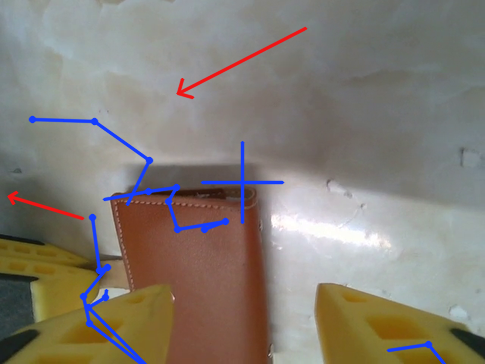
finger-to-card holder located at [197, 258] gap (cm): 5
